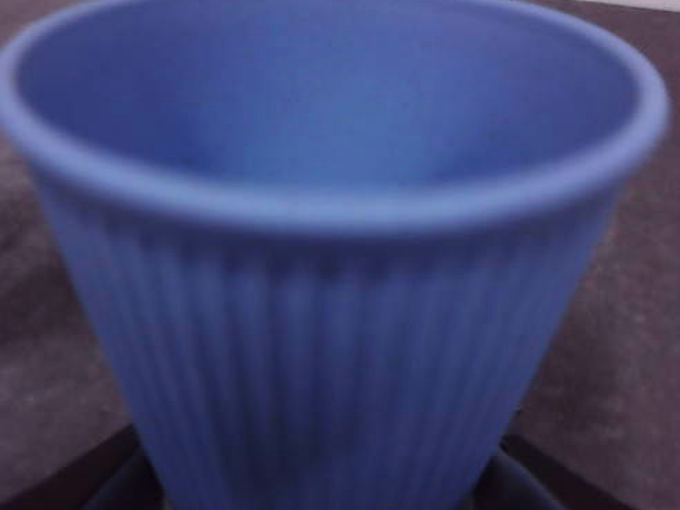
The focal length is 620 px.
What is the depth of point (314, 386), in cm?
6.7
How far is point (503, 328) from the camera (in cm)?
6.7
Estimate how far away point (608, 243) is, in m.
0.23
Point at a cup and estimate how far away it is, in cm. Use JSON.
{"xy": [322, 299], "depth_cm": 5.8}
